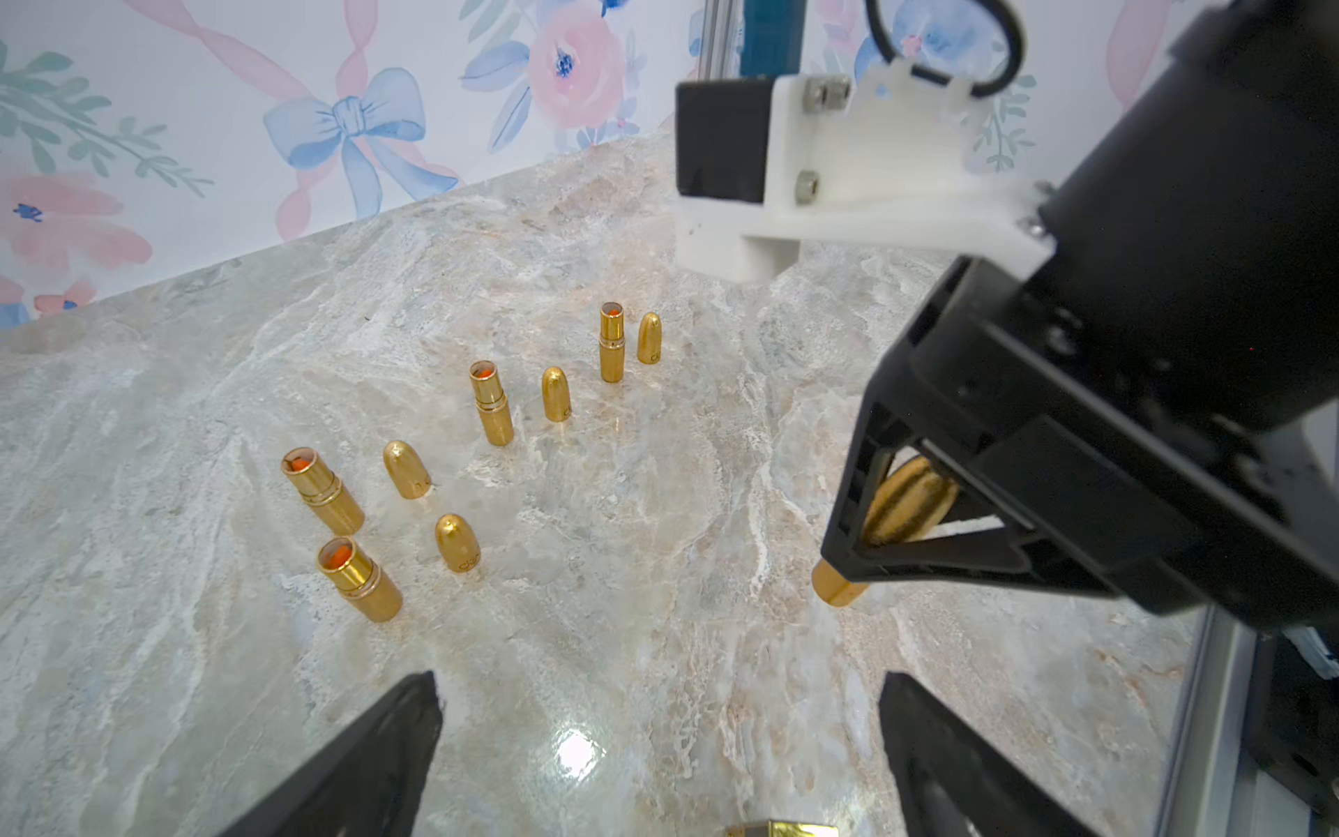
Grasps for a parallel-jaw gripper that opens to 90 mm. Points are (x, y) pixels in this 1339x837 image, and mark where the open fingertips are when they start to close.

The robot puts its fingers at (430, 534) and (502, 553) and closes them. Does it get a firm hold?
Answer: Yes

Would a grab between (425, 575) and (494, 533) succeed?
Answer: Yes

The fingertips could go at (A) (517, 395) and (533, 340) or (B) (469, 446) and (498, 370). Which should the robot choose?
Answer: B

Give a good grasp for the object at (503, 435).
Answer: [[462, 415], [522, 398]]

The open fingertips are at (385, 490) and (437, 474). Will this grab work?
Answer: Yes

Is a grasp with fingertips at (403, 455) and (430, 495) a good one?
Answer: Yes

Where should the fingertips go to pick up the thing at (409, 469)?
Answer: [[379, 497], [442, 462]]

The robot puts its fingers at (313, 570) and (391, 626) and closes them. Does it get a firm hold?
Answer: Yes

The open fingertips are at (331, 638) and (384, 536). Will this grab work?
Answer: Yes

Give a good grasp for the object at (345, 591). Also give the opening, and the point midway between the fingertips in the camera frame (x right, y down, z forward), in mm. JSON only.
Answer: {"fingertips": [[324, 620], [399, 553]], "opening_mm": 40, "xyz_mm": [-146, 75, 232]}

